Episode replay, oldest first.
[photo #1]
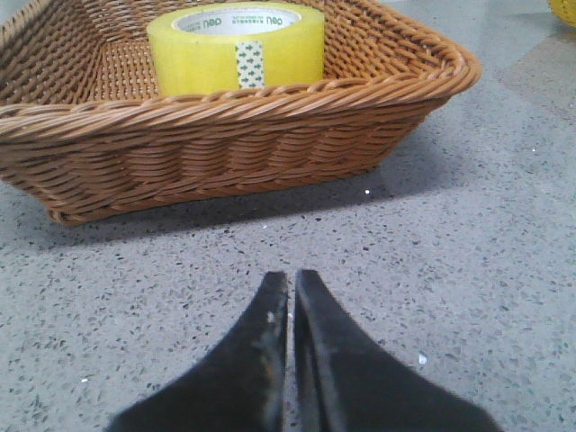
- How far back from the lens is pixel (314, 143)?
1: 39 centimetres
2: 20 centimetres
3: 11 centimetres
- 2
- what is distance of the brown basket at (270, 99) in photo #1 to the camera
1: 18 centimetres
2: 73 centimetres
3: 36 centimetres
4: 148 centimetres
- 1
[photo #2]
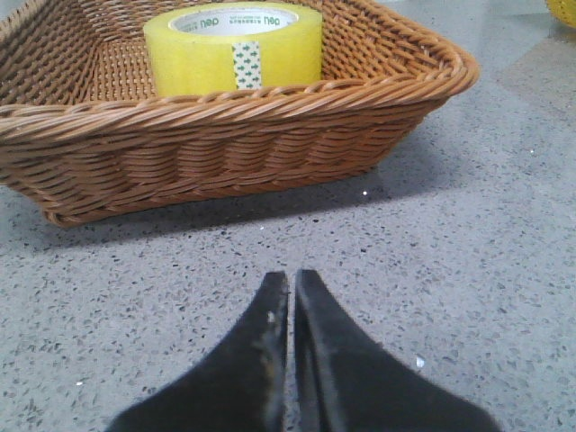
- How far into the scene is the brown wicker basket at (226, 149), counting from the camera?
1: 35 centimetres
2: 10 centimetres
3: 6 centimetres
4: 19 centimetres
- 4
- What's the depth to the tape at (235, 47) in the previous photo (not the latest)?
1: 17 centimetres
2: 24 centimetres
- 2
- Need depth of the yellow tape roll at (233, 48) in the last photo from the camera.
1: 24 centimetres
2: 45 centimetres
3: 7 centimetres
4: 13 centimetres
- 1
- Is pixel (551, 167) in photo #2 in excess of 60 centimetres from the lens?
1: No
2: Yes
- 1
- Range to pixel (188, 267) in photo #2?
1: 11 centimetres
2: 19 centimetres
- 2
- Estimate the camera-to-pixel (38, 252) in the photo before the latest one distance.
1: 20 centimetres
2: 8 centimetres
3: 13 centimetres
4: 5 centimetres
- 1
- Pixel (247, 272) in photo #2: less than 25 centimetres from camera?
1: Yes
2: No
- 1
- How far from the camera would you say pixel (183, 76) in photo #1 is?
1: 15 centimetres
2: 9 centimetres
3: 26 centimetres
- 3
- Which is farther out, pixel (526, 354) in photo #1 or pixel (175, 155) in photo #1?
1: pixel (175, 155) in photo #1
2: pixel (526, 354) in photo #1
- 1
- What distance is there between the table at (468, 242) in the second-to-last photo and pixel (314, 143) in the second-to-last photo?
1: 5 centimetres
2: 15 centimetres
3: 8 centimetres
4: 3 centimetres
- 3
